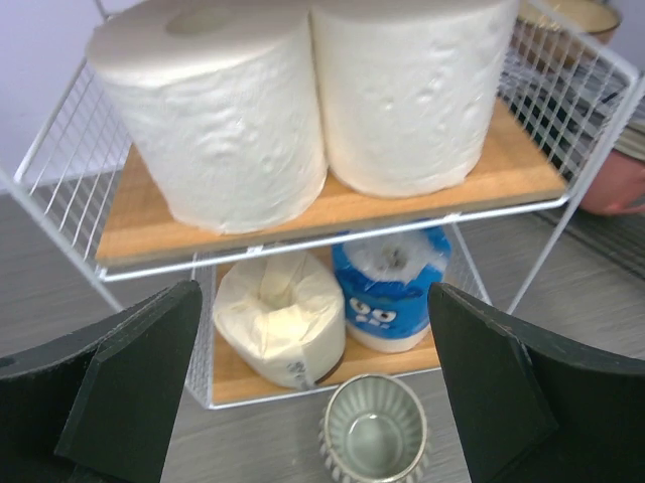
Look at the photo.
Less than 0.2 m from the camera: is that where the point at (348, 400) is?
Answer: no
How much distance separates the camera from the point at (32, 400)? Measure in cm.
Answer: 6.3 cm
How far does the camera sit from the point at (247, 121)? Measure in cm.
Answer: 18.1 cm
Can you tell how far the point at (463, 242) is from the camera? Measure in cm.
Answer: 52.9 cm
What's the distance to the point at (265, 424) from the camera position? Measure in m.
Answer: 0.403 m
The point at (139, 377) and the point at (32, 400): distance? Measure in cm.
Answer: 3.8 cm
